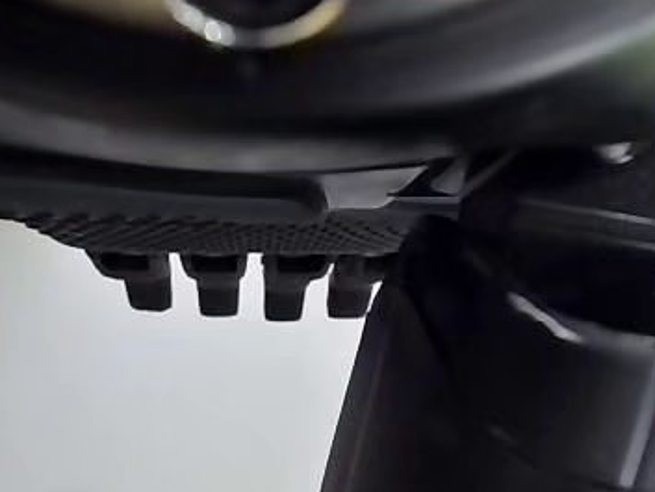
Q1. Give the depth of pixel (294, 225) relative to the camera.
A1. around 71 mm

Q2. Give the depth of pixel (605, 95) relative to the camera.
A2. around 51 mm

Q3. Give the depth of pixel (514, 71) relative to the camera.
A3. around 48 mm

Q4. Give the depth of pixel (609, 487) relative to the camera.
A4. around 43 mm

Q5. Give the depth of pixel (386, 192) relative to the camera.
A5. around 62 mm

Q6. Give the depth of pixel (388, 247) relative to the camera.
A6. around 80 mm

